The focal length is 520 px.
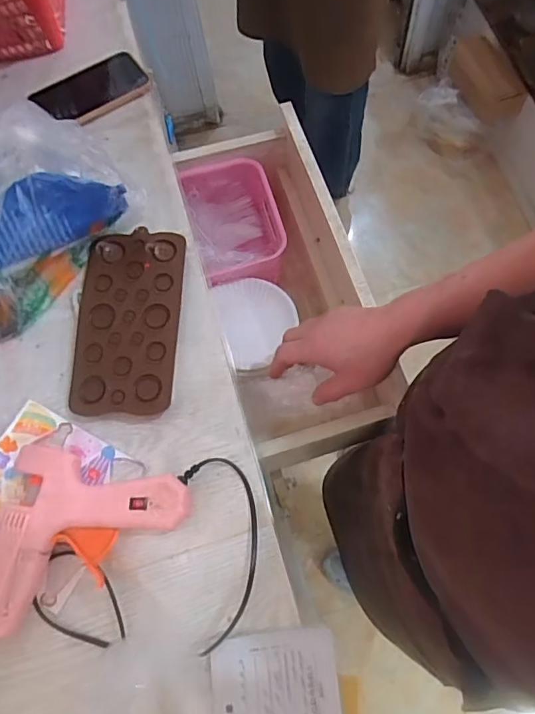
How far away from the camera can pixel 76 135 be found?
514 mm

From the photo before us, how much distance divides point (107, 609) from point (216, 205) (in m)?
0.523

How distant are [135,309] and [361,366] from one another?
24.5 cm

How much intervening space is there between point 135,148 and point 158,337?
0.850ft

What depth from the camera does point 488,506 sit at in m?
0.311

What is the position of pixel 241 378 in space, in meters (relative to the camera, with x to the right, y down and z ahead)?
(-0.031, 0.026, 0.642)

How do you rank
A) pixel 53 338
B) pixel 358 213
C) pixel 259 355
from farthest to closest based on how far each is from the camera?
pixel 358 213 > pixel 259 355 > pixel 53 338

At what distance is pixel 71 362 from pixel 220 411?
168mm

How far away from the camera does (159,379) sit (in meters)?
0.524

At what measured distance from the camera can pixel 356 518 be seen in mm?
577

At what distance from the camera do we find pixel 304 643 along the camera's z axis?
0.444 m

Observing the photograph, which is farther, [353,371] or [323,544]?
[323,544]

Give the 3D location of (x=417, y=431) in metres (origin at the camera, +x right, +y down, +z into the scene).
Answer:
(0.117, 0.057, 0.396)

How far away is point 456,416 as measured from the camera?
0.298 m

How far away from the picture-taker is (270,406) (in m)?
0.606

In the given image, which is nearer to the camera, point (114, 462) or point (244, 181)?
point (114, 462)

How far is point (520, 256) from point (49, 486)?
46.1 centimetres

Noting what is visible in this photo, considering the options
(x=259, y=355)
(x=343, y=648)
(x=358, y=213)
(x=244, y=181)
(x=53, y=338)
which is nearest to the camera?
(x=53, y=338)

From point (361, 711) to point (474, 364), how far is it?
1.226 m

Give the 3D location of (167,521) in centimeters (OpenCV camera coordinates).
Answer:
(-8.7, 14.5, 46.7)

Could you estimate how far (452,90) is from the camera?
146.0cm

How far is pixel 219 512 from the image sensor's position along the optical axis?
1.619ft

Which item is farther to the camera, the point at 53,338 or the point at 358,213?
the point at 358,213
